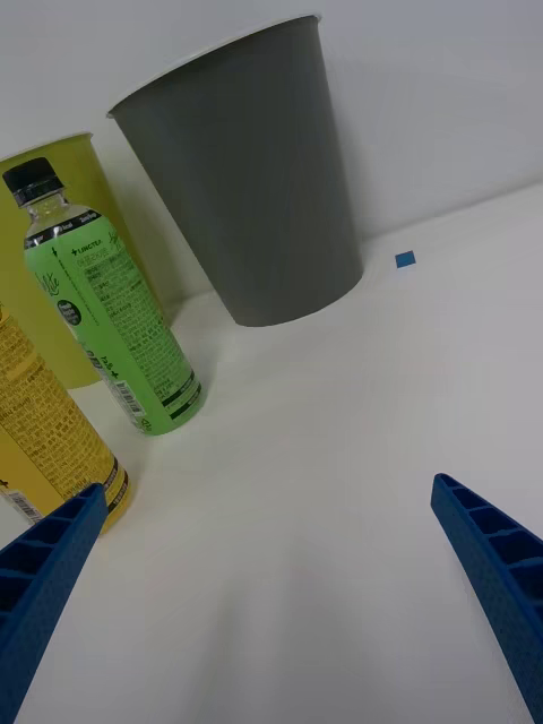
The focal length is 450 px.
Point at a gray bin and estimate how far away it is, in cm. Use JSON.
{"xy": [256, 181], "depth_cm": 37.0}
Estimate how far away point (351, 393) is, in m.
0.305
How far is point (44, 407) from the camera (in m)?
0.244
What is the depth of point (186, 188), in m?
0.384
